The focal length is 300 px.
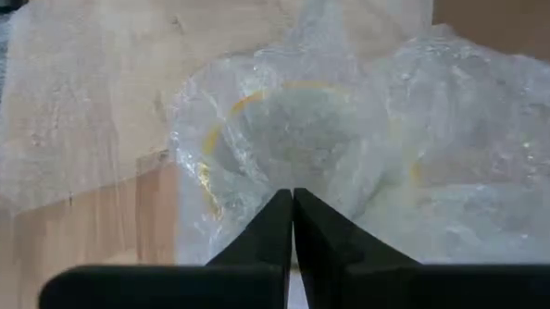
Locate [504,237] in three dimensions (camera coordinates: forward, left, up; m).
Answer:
(0.206, -0.156, -0.056)

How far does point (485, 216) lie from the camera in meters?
0.214

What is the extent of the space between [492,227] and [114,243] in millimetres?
258

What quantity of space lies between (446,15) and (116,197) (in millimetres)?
378

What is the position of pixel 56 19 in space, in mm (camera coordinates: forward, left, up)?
(341, 255, 158)

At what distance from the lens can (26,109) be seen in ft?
0.864

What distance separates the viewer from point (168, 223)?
20.7 cm

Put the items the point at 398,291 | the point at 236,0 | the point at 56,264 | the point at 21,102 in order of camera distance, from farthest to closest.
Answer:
1. the point at 236,0
2. the point at 21,102
3. the point at 56,264
4. the point at 398,291

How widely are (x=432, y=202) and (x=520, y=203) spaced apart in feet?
0.208

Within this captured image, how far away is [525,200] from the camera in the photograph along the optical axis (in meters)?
0.221

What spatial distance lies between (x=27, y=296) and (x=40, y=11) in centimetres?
33.7

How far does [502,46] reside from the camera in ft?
0.951

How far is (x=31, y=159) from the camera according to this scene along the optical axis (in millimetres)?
233

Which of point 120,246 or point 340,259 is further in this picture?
point 120,246

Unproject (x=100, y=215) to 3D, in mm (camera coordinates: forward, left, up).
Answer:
(209, 124, -43)

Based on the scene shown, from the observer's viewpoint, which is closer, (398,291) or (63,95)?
(398,291)

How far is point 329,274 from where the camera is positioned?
0.068 metres

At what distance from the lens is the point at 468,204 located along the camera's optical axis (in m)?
0.219

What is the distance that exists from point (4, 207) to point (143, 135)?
0.355 ft

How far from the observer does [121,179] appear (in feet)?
0.740

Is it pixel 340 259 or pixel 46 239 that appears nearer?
pixel 340 259

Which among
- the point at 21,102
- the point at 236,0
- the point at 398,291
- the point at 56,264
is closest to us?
the point at 398,291

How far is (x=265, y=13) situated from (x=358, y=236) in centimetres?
34.1
